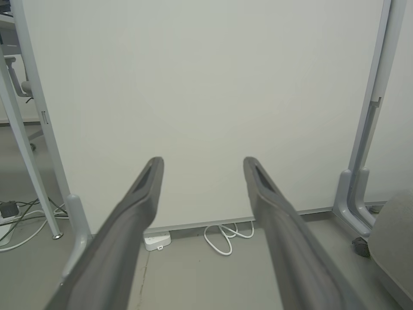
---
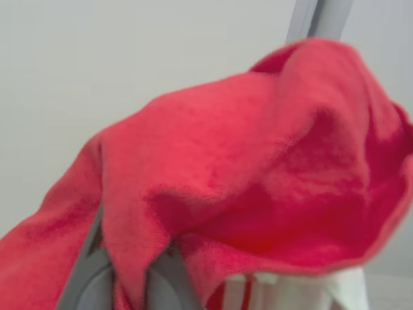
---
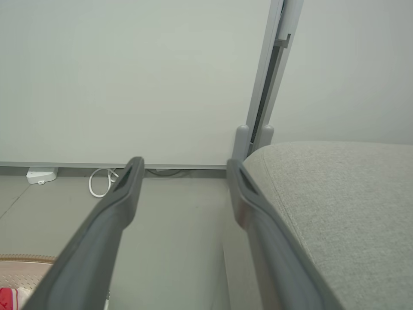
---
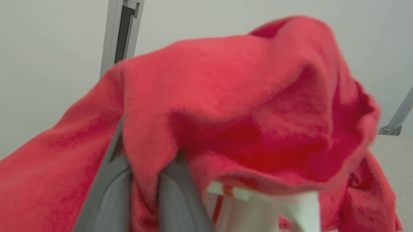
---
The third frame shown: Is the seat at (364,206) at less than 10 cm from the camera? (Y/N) N
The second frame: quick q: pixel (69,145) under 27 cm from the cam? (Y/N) N
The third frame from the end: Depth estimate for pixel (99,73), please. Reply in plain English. Relative to the camera, pixel (99,73) sits at a depth of 53.5 cm.
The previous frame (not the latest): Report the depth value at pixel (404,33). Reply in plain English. Relative to the camera, pixel (404,33) sits at a depth of 55.7 cm.
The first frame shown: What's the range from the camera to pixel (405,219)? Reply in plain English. The camera's distance to pixel (405,219) comes out to 46.5 cm.
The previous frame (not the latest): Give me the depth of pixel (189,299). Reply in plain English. From where the picture was taken, pixel (189,299) is about 47.1 cm away.
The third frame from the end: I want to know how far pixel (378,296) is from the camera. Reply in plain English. The range from the camera to pixel (378,296) is 37.1 cm.
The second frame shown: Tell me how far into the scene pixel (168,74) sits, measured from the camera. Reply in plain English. Seen from the camera, pixel (168,74) lies at a depth of 55.4 cm.
